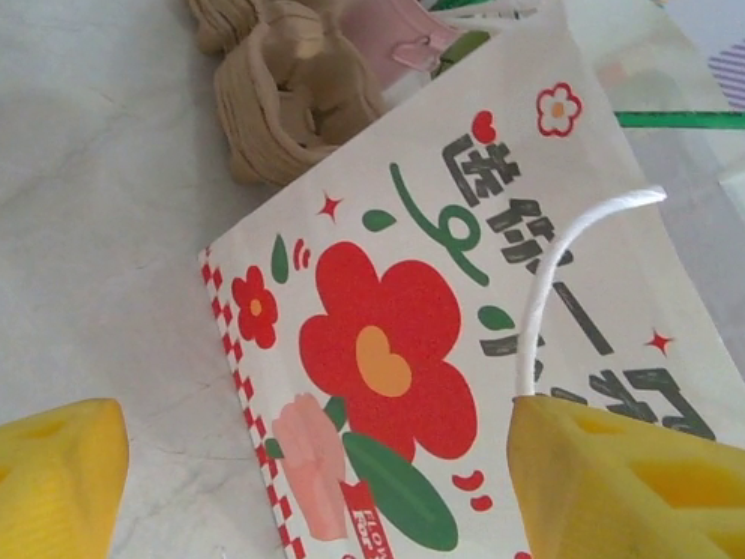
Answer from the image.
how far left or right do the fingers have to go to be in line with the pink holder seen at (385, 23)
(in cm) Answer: right: 5.9
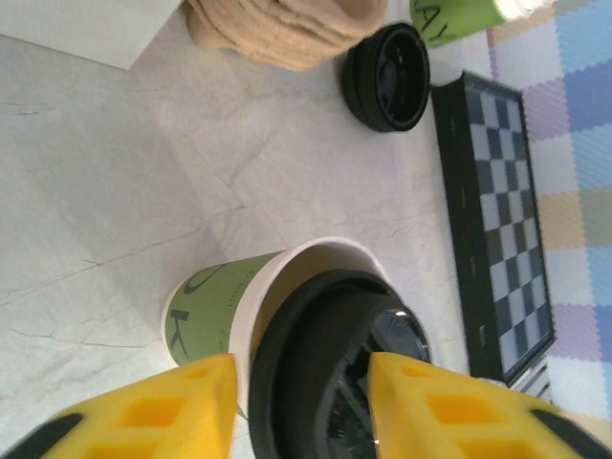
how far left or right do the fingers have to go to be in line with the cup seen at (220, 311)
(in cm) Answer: left: 3.3
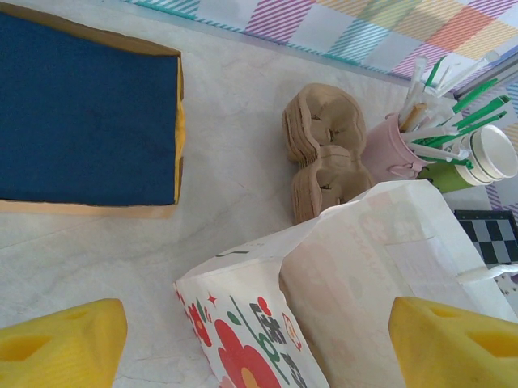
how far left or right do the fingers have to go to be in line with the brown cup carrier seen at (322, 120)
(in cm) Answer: right: 10.3
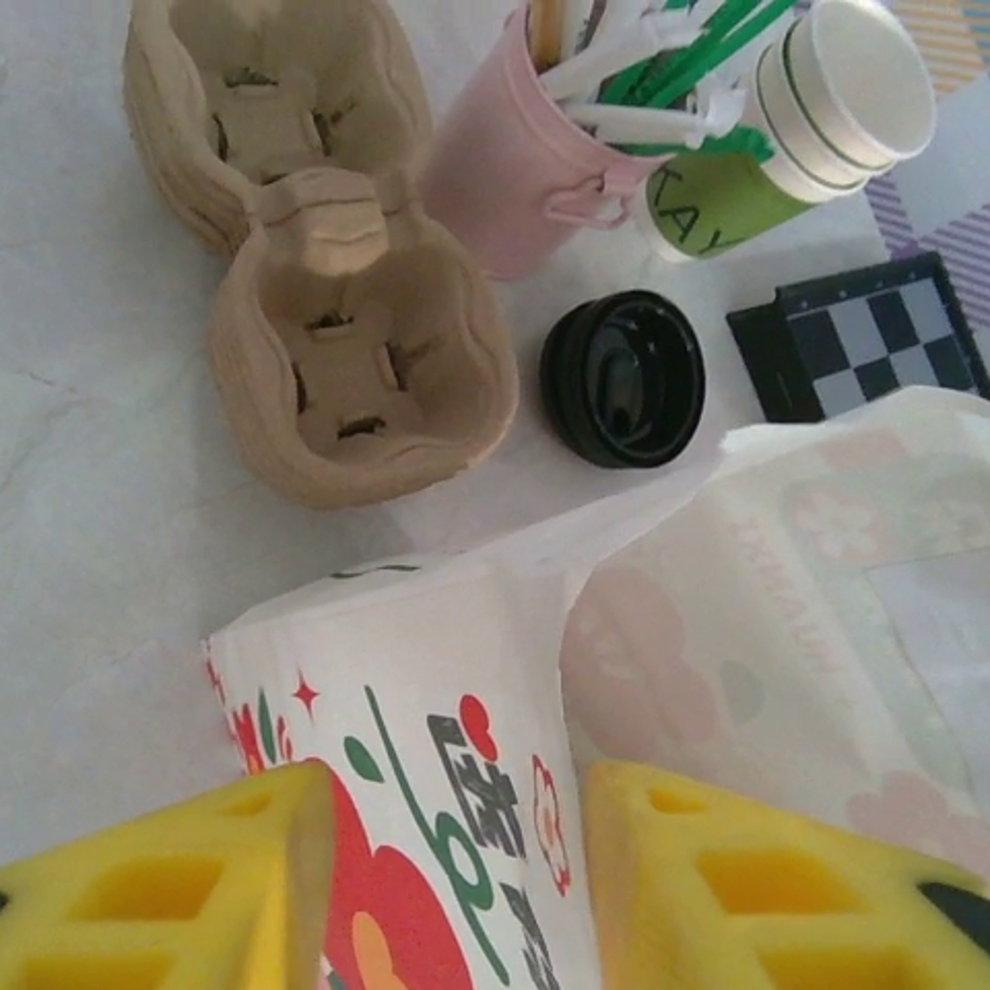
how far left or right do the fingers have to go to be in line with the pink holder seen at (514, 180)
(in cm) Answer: right: 2.9
